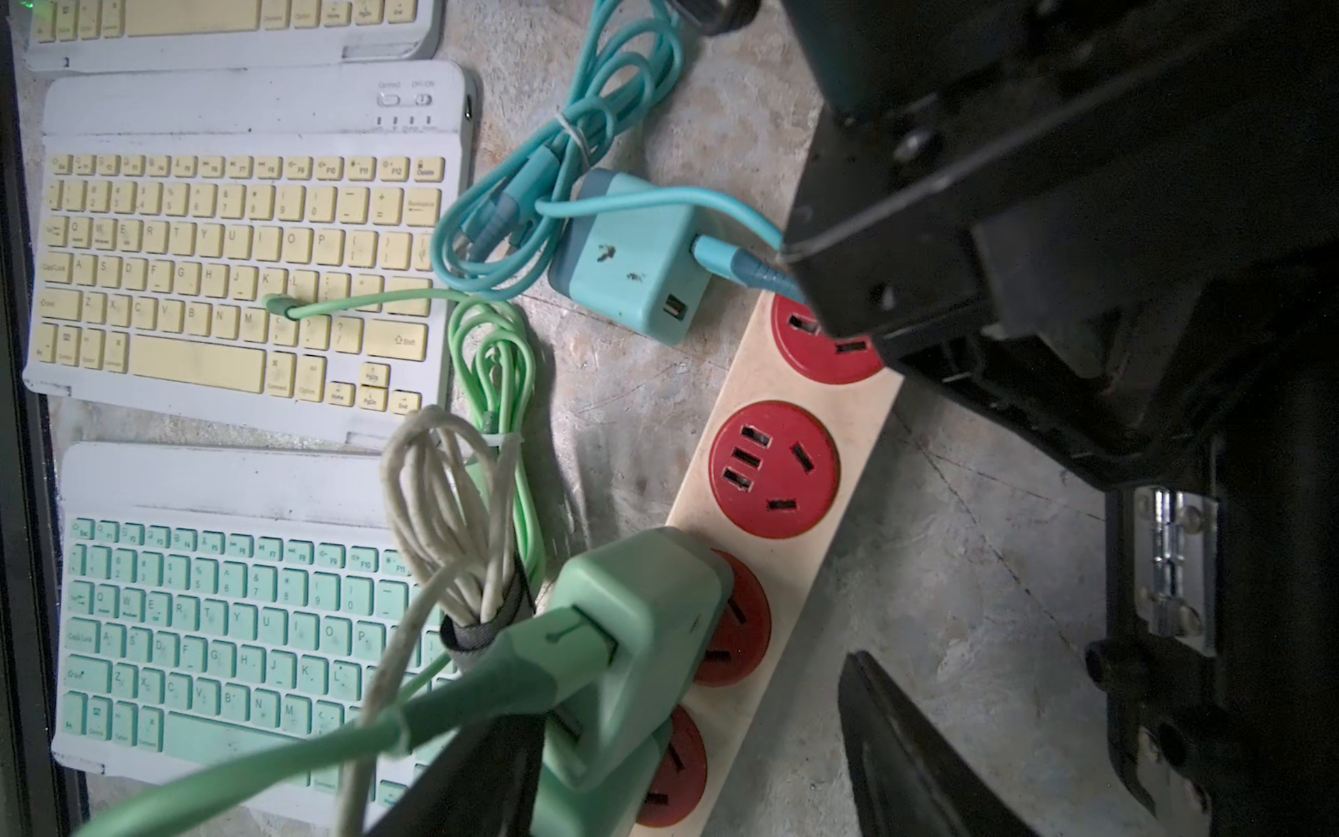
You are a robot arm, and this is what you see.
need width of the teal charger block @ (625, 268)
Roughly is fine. 5 centimetres
